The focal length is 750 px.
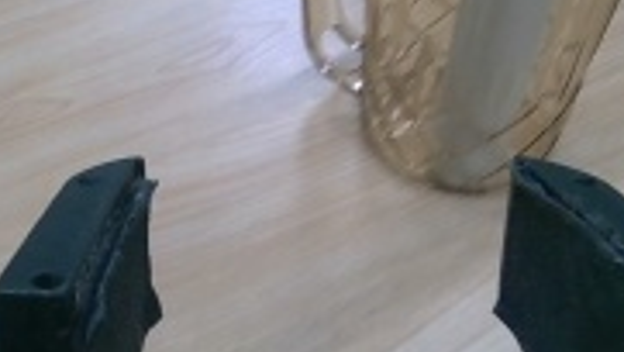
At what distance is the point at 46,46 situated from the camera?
30.8 cm

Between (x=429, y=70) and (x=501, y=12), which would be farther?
(x=429, y=70)

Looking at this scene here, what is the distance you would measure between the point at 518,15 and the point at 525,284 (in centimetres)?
12.3

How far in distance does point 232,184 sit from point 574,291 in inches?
7.13

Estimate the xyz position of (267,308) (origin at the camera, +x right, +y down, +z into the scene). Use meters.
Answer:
(-0.014, 0.040, 0.226)

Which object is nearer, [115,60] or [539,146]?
[539,146]

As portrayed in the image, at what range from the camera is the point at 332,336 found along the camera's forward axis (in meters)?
0.220

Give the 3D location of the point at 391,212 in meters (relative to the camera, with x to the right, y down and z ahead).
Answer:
(0.026, 0.012, 0.255)

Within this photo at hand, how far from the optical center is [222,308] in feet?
0.737

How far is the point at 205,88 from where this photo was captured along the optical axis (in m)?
0.295

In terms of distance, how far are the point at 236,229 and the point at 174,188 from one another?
29mm

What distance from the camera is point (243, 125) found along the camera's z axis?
28.0 cm

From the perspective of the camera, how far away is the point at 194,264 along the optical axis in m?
0.235

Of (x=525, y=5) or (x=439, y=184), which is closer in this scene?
(x=525, y=5)

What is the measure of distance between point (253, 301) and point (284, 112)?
0.087 meters

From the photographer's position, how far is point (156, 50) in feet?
1.015

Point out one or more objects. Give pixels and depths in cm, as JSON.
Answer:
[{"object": "mug", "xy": [484, 1], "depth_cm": 20.4}]

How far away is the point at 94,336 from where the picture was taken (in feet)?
0.243
